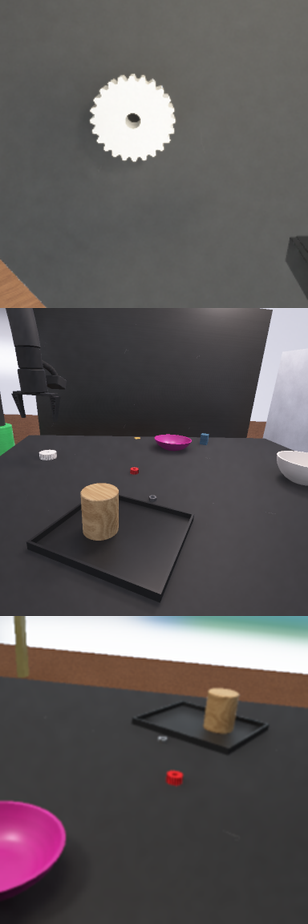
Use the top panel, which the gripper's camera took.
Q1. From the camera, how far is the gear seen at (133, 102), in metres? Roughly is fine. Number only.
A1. 0.16

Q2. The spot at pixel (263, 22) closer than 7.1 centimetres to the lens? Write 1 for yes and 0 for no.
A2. 0

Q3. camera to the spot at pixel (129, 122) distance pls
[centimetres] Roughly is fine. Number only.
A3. 17

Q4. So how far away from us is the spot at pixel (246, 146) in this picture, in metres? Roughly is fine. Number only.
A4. 0.18

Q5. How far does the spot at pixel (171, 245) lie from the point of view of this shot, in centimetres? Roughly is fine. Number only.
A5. 20

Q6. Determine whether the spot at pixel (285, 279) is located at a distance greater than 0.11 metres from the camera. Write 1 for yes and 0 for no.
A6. 1

